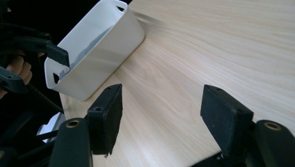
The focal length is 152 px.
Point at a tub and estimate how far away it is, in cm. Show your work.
Location: (101, 52)
Endpoints: (55, 90), (130, 10)
Size in pixels = sqrt((130 - 55)**2 + (90 - 10)**2) = 110 px
Physical size ~ 25.1 cm
Depth = focal length * physical size / size in pixels = 152 * 25.1 / 110 = 34.7 cm
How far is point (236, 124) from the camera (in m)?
0.068
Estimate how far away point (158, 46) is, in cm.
37.0
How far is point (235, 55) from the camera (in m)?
0.257
